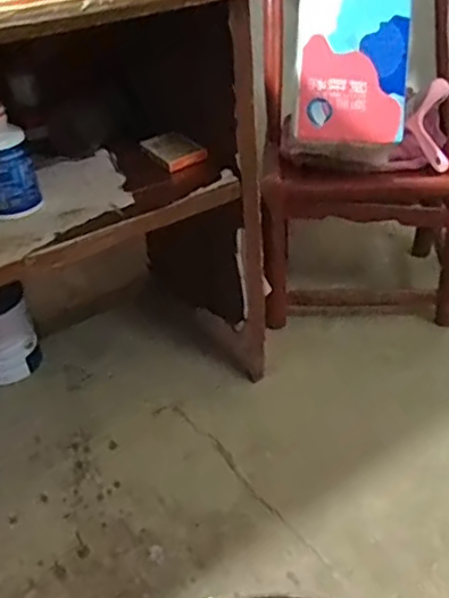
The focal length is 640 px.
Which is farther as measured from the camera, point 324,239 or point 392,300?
point 324,239

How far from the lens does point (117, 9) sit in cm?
66.2

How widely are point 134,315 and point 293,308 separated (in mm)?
327

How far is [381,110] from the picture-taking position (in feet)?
3.312

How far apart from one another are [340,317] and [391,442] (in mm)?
282

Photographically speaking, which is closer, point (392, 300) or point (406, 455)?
point (406, 455)

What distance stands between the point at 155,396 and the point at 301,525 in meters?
0.353

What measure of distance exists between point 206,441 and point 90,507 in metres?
0.201

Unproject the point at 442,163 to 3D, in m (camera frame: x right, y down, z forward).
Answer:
(0.372, -0.230, 1.069)

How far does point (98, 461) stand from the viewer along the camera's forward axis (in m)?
1.039

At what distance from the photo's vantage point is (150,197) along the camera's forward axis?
0.889 metres

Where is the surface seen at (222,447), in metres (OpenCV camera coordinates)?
(-0.002, 0.240, 1.029)

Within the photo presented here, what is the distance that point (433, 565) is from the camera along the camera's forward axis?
830mm

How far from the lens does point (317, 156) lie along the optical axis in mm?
1132

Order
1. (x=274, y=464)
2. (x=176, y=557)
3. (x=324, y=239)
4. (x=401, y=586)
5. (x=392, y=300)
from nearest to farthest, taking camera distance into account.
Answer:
(x=401, y=586) < (x=176, y=557) < (x=274, y=464) < (x=392, y=300) < (x=324, y=239)

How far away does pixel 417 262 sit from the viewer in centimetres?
137.6

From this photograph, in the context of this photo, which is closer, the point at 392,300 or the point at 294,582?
the point at 294,582

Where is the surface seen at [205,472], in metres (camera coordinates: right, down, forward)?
(-0.029, 0.270, 0.994)

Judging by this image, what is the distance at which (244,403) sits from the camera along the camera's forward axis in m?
1.098

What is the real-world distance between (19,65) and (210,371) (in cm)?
58.9

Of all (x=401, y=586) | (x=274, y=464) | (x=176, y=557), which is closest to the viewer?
(x=401, y=586)

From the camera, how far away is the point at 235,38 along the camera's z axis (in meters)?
0.788

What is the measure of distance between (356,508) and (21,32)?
0.750 m
